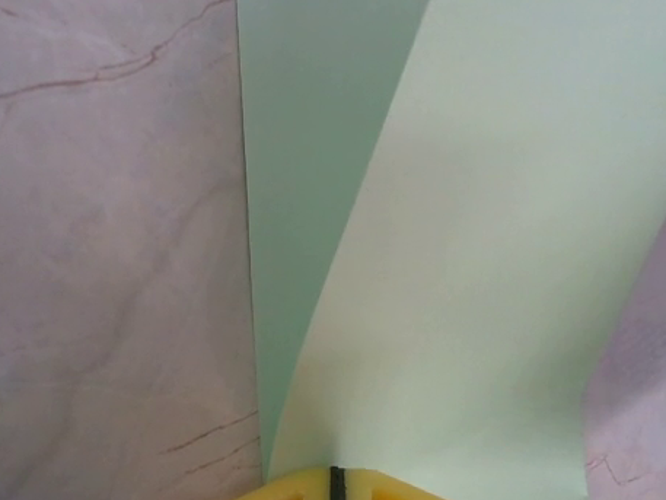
**Question:** Say which is nearer to the lens: the table @ (50, 298) or the sheet @ (534, 225). Reply in plain English.
**Answer:** Going with the table.

**Question:** What's the depth to pixel (226, 258)? Reply in plain English.
**Answer:** 8.1 cm or so.

**Question:** Depth check: is pixel (286, 187) in front of pixel (573, 213) from the camera's point of view? (Y/N)
**Answer:** Y

